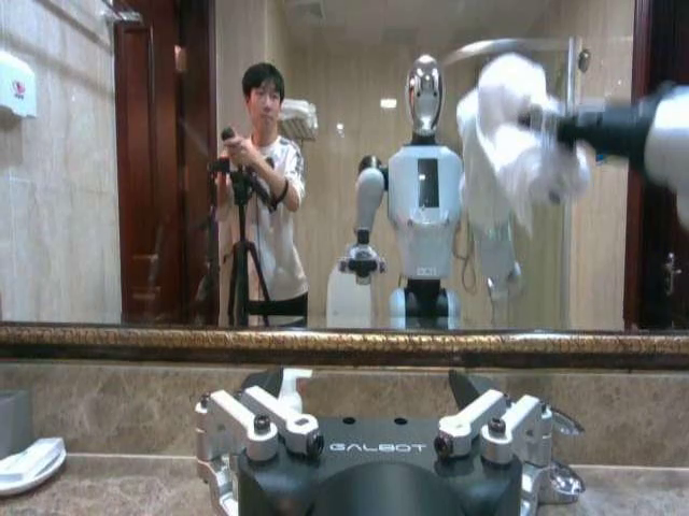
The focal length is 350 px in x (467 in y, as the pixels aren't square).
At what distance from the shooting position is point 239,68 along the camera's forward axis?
76.50 inches

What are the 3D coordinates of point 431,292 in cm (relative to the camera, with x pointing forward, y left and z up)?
(117.8, -28.1, -7.8)

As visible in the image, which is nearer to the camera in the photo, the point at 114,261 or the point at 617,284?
the point at 114,261

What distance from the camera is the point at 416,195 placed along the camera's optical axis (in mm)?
1170

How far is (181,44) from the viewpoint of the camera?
1.840 meters

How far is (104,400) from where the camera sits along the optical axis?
0.601m

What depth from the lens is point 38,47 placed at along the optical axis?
91.2cm

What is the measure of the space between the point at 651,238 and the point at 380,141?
5.688ft

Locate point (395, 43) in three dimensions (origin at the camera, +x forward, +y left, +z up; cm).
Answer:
(274.8, -37.5, 130.5)

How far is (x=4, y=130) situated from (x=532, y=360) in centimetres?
120.2

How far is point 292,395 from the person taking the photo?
503 mm

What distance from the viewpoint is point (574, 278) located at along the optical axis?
2.069 m

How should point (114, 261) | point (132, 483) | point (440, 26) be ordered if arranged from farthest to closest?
1. point (440, 26)
2. point (114, 261)
3. point (132, 483)

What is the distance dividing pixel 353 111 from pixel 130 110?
5.001 feet

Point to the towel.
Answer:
[516, 139]

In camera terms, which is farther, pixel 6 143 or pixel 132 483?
pixel 6 143

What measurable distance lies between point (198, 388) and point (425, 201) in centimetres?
83.4

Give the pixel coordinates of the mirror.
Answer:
(324,161)

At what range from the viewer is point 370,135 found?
2.732 metres
